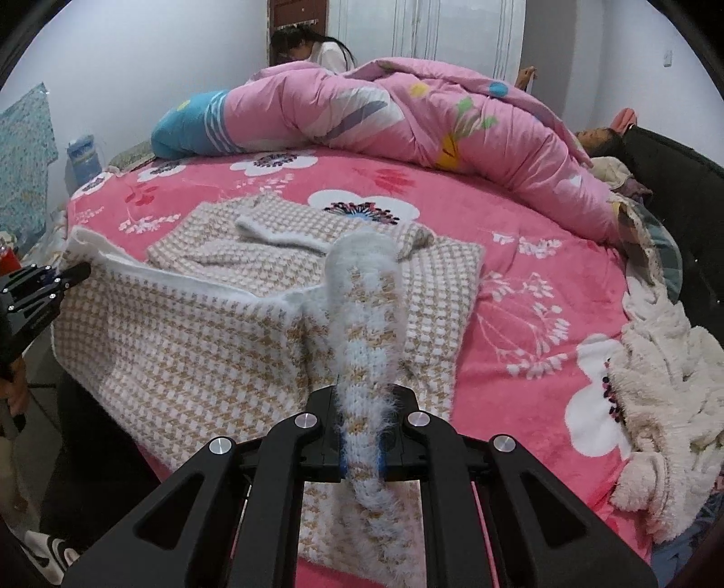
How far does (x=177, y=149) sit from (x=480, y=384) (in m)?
1.078

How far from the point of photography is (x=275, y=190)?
51.2cm

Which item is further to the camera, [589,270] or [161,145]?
[161,145]

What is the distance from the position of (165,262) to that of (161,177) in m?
0.580

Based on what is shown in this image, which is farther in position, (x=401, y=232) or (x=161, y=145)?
(x=161, y=145)

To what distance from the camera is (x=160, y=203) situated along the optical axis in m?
0.484

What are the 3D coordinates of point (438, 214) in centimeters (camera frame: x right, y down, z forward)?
(14.0, -15.1, 46.4)

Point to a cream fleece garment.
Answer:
(665, 385)

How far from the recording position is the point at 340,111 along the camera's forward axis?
59.5cm

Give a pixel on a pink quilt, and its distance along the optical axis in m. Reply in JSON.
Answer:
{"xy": [407, 121], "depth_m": 0.565}

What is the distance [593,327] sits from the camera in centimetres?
28.0

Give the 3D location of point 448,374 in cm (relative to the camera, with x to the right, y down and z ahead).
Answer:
(7.4, 6.3, 21.9)

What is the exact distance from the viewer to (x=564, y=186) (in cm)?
44.4

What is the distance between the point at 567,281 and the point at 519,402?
25.1 cm

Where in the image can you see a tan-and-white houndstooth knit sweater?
[180, 343]

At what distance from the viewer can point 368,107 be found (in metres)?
0.572

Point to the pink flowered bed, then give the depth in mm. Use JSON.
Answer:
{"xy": [543, 271], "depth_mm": 364}

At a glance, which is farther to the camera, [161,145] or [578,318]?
[161,145]

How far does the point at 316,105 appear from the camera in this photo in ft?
1.920

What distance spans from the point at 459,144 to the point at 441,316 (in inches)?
19.53

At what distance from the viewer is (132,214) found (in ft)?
1.509
